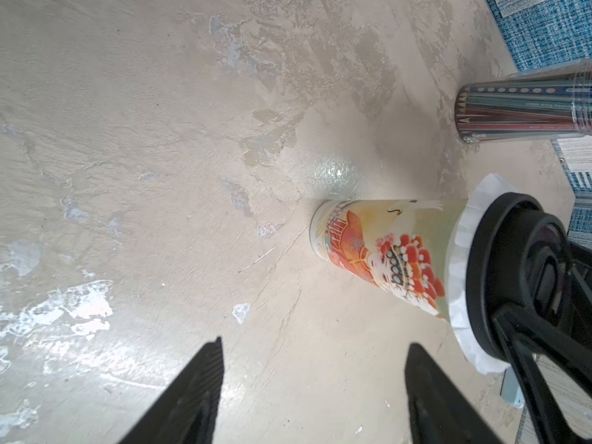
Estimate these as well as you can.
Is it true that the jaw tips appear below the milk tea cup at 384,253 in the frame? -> Yes.
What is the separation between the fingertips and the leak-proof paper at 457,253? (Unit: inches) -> Around 4.3 in.
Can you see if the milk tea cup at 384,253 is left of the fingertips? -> No.
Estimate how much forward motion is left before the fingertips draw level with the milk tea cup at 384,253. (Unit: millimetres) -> Around 111 mm.
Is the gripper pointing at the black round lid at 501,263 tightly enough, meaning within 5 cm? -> No.
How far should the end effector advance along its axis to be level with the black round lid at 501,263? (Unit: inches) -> Around 2.6 in.
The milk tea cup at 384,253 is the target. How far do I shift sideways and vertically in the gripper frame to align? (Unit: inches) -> 1.9 in to the right, 1.9 in down.
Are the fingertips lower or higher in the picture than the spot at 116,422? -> Higher.
